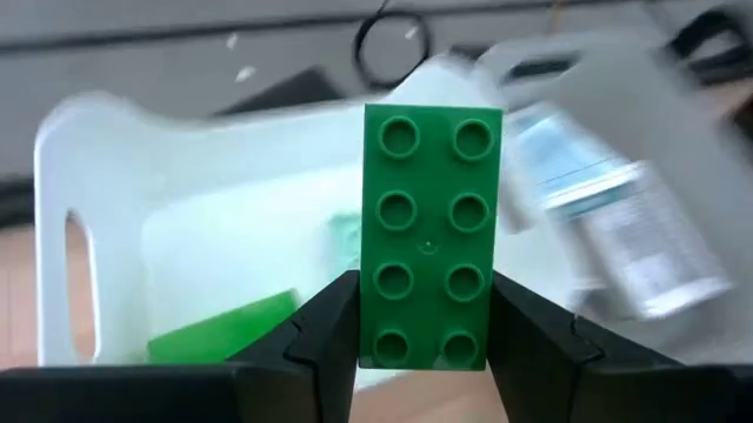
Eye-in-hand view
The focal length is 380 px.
Check whether the green block seen at column 432, row 146 measures more than 3 inches from side to side.
no
How far is the green block seen at column 432, row 146 from me, looking through this camera? Round it.
about 3 inches
